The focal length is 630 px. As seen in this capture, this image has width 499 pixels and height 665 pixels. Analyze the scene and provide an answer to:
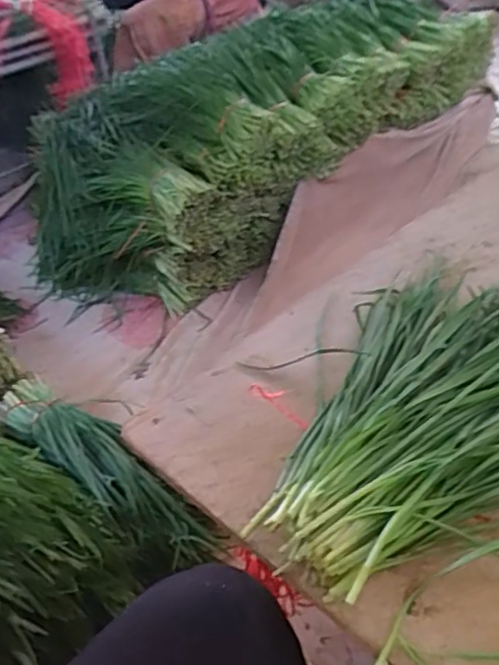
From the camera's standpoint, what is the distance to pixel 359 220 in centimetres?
152.3

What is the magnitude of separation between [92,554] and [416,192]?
1.181m

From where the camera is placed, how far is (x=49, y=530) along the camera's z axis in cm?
72.8

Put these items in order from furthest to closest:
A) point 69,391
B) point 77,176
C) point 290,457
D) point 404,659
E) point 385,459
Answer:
point 77,176 > point 69,391 > point 290,457 > point 385,459 > point 404,659

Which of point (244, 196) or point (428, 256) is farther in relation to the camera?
point (244, 196)

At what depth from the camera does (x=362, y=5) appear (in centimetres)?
158.1

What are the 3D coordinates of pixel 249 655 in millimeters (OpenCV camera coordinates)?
(0, 212, 404)

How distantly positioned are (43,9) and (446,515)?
1.468 meters

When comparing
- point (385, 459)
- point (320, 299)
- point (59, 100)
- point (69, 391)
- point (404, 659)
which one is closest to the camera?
point (404, 659)

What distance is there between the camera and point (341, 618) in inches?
16.75

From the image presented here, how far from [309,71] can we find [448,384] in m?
1.045

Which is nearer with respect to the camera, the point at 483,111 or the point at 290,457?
the point at 290,457

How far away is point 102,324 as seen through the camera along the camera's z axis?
1374mm

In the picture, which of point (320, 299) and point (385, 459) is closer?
point (385, 459)

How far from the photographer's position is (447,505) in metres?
0.452

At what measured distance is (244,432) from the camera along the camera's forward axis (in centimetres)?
56.1

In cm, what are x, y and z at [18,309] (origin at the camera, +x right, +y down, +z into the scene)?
(-52.1, -5.2, 143.1)

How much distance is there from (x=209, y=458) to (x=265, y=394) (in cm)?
7.9

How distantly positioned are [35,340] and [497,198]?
3.167ft

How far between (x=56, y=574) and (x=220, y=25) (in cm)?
179.8

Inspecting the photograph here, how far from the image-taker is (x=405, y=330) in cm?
61.6

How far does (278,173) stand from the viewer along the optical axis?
131.4 cm

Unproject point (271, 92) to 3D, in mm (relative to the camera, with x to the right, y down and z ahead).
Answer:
(49, -525, 1382)
